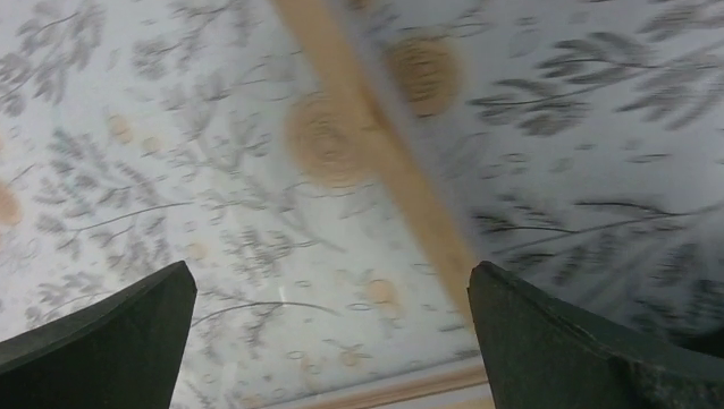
Query: Which is the more faraway one, the spot at (39, 289) or the spot at (410, 308)?
Result: The spot at (39, 289)
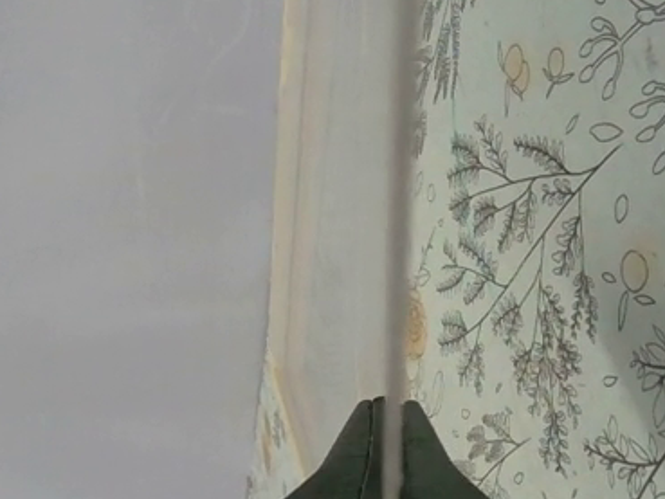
Query: Which is the more faraway one, the spot at (637, 316) or the spot at (35, 463)?
Result: The spot at (35, 463)
